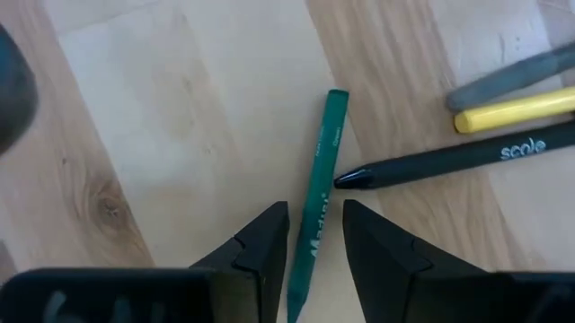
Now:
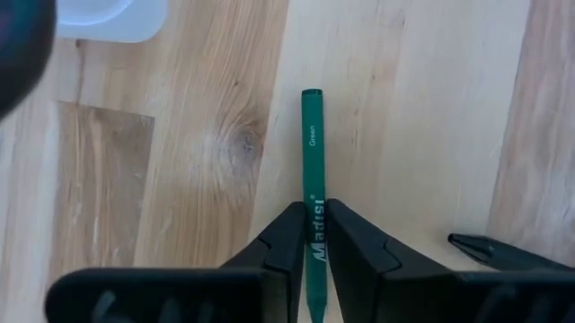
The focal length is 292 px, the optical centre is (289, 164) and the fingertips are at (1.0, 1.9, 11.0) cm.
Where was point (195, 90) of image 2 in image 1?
[25, 189]
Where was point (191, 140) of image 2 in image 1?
[52, 233]
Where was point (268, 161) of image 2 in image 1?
[139, 215]
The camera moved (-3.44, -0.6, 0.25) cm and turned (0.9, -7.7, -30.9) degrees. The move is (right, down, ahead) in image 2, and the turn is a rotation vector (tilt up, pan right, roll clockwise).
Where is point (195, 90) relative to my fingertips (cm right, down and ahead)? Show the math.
Match in image 1: (25, 189)
Lens distortion: small
With the camera's turn undone = (25, 189) rotated by (-0.9, 7.7, 30.9) degrees = (108, 75)
Parallax in x = 108 - 195 = -87 px
Pixels from centre = 108 - 289 = -181 px
Depth = (focal length × move right - pixels from centre × move ahead) / parallax = (292 × (-3.44) - (-181) × 0.25) / (-87) = (-1004.48 - (-45.25)) / (-87) = -959.23 / (-87) = 11.0 cm
Right of the camera = (x - centre x) × depth / focal length = (195 - 289) × 11.0 / 292 = -3.5 cm
Down from the camera = (y - centre y) × depth / focal length = (90 - 164) × 11.0 / 292 = -2.8 cm
From the fingertips = (right, down, depth) - fingertips = (-3.5, -2.8, 11.0) - (1.0, 1.9, 11.0) = (-4.5, -4.7, 0.0) cm
Between the fingers? no
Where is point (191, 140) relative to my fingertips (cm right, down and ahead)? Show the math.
Match in image 1: (52, 233)
Lens distortion: small
With the camera's turn undone = (52, 233) rotated by (-0.9, 7.7, 30.9) degrees = (107, 121)
Parallax in x = 107 - 191 = -84 px
Pixels from centre = 107 - 289 = -182 px
Depth = (focal length × move right - pixels from centre × move ahead) / parallax = (292 × (-3.44) - (-182) × 0.25) / (-84) = (-1004.48 - (-45.5)) / (-84) = -958.98 / (-84) = 11.4 cm
Right of the camera = (x - centre x) × depth / focal length = (191 - 289) × 11.4 / 292 = -3.8 cm
Down from the camera = (y - centre y) × depth / focal length = (140 - 164) × 11.4 / 292 = -0.9 cm
From the fingertips = (right, down, depth) - fingertips = (-3.8, -0.9, 11.4) - (1.0, 1.9, 11.0) = (-4.8, -2.8, 0.4) cm
Between the fingers? no
